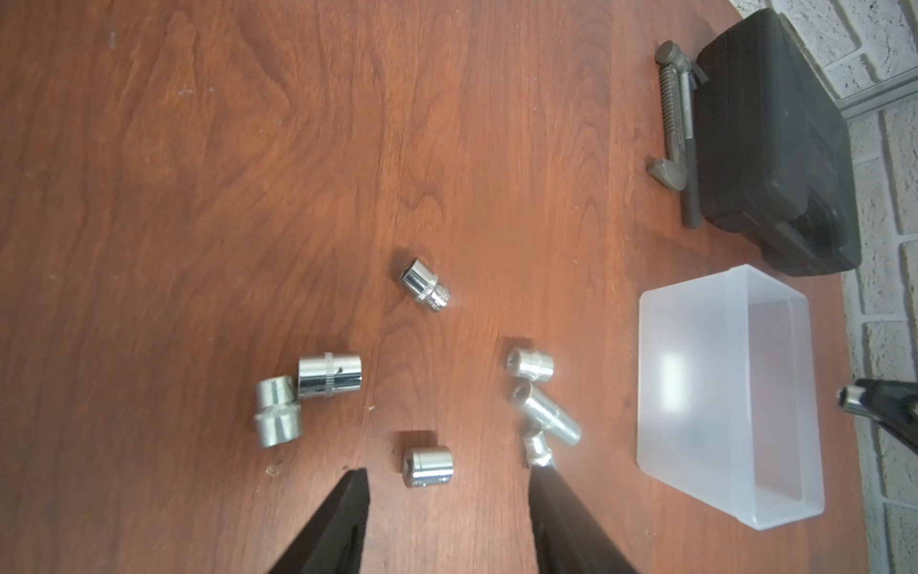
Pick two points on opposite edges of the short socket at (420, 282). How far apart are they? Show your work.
True size ≈ 2.8 cm
Opposite edges: (405, 268), (445, 305)
Size in the image = sqrt((445 - 405)^2 + (305 - 268)^2) = 54 px
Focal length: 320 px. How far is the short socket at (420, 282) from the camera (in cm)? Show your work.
Distance = focal length * true size / size in the image = 320 * 2.8 / 54 = 16.6 cm
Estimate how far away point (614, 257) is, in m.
0.257
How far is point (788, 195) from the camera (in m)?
0.278
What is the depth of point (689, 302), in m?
0.228
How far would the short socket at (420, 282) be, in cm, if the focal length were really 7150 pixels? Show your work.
Distance = focal length * true size / size in the image = 7150 * 2.8 / 54 = 370.7 cm
